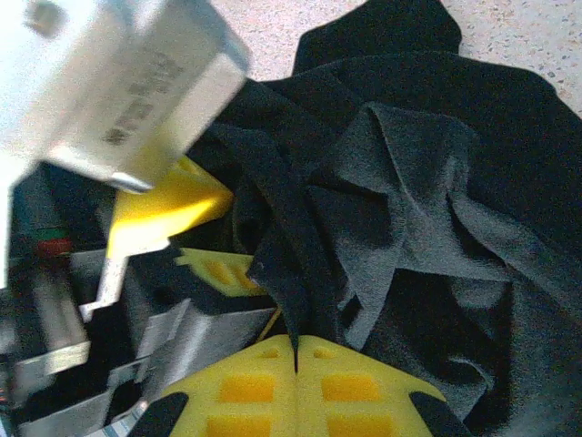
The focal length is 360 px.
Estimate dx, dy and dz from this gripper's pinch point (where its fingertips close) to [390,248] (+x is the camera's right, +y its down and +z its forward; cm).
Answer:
(3.2, -2.6, 2.7)

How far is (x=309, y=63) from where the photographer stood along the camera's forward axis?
0.317 m

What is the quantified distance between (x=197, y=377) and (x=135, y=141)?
51 millimetres

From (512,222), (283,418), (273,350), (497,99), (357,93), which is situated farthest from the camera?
(357,93)

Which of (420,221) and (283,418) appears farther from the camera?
(420,221)

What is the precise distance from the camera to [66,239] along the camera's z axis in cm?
9.1

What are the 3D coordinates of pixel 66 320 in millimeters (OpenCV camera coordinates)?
(-53, 23, 83)

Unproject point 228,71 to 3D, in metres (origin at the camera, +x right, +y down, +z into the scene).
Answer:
(-0.014, -0.033, 0.079)

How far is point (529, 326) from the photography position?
4.86 inches

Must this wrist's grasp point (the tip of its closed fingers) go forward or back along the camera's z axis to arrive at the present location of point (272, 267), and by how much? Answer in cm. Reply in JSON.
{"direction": "forward", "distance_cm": 2.0}

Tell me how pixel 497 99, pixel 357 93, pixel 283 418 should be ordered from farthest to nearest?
pixel 357 93 → pixel 497 99 → pixel 283 418

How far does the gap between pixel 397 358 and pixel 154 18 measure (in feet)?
0.444

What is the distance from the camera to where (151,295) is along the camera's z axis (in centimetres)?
9.2

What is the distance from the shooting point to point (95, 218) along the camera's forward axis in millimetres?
98

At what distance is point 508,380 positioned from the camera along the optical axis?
0.127 metres

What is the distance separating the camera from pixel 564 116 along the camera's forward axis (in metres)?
0.179

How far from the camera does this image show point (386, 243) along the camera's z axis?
121 millimetres

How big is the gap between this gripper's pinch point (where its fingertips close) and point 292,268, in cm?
3.1

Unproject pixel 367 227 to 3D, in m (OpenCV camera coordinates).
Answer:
(0.026, 0.002, 0.125)

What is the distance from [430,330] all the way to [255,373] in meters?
0.096

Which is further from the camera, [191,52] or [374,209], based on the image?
[374,209]

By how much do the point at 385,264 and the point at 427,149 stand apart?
43 millimetres

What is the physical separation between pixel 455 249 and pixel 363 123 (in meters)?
0.055

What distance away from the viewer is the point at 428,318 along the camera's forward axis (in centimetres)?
14.5

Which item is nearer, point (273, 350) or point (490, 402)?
point (273, 350)

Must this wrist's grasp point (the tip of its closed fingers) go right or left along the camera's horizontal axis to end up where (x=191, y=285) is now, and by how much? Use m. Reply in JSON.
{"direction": "left", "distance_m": 0.030}

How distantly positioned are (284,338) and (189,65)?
0.214ft
